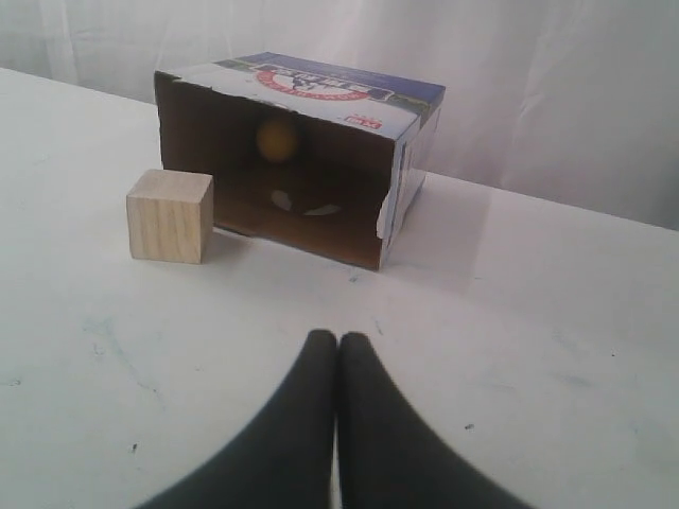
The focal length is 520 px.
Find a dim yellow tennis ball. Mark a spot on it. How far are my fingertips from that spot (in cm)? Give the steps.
Where the fingertips would meet: pixel (335, 370), depth ≈ 12.0 cm
Dim yellow tennis ball: pixel (277, 135), depth ≈ 63.6 cm
Forward = object depth - fingertip depth = 63.6 - 12.0 = 51.6 cm
Right of the fingertips ≈ -7.3 cm
Down from the fingertips ≈ -15.0 cm
Distance = √(forward² + right² + down²) = √(51.6² + (-7.3)² + (-15.0)²) = 54.2 cm
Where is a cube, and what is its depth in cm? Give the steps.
Location: (171, 204)
Edges: (165, 260), (172, 171)
Size in pixels = √((172 - 165)² + (260 - 171)²) = 89 px
Actual size ≈ 8.0 cm
Depth = focal length × actual size / size in pixels = 520 × 8.0 / 89 = 46.7 cm
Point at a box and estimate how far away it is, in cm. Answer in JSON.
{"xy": [335, 202], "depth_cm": 59.5}
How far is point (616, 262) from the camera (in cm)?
56.7
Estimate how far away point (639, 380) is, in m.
0.405
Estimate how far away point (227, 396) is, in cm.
34.2
